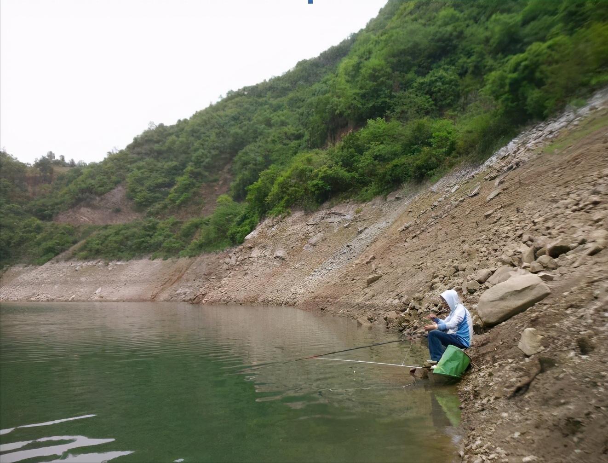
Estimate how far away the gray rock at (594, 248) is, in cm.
739.5
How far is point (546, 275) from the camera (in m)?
7.316
